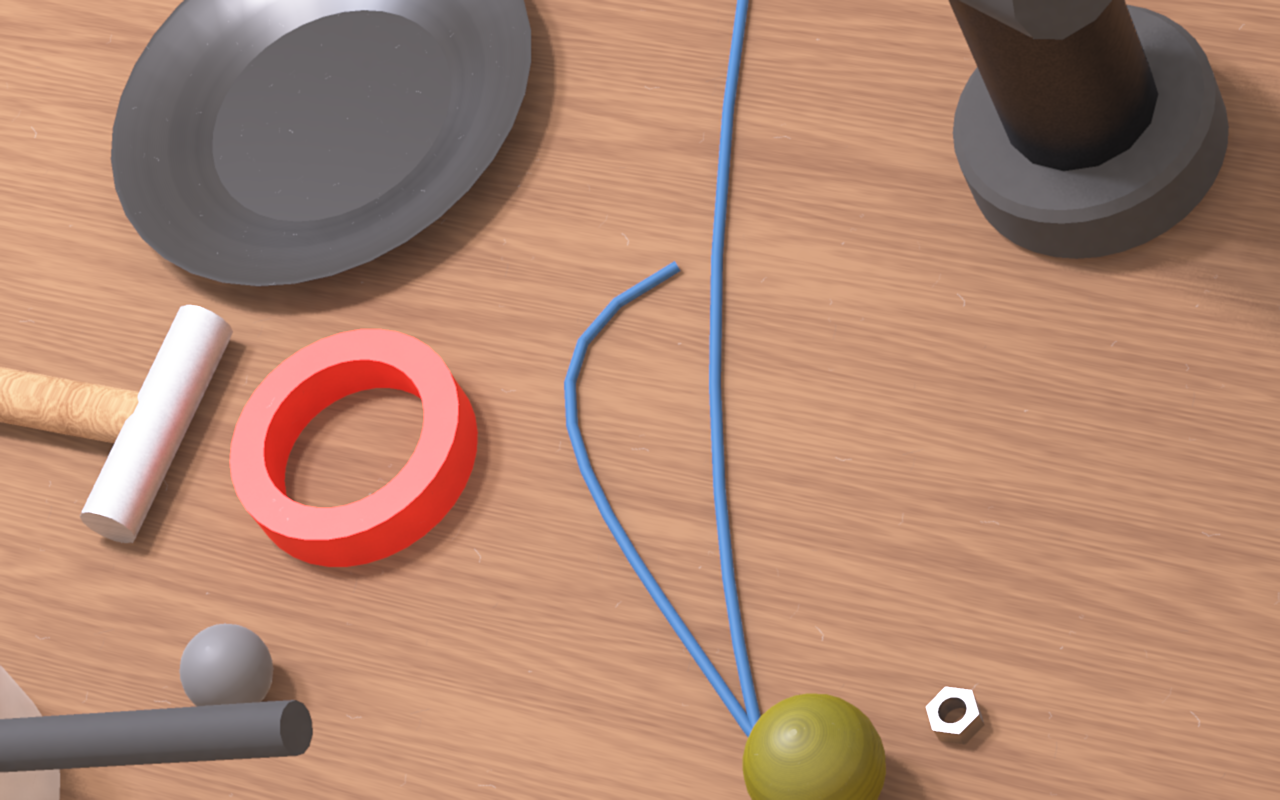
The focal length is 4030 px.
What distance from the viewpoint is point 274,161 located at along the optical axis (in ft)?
6.20

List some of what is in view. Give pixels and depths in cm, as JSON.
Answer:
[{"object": "hammer", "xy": [126, 418], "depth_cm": 180.8}]

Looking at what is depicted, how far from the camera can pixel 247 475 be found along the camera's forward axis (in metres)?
1.77

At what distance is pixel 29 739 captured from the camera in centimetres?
163.2

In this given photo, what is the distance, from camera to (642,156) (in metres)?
1.82

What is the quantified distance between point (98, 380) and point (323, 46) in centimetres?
19.7

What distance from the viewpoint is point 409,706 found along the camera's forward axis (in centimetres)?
170.5

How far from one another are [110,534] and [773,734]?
0.37 metres

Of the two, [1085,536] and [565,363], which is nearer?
[1085,536]

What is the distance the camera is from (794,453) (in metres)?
1.71

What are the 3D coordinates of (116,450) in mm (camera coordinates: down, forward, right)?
(23, 1798, -234)

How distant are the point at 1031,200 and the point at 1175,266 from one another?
0.07m

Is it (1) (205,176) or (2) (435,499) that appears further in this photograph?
(1) (205,176)

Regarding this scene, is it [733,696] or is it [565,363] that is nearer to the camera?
[733,696]

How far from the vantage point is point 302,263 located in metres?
1.83

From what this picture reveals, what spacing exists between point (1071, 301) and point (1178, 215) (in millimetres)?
58

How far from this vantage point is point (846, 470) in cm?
169.6

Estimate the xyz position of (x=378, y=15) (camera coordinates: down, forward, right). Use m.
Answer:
(-0.183, 1.917, -0.124)
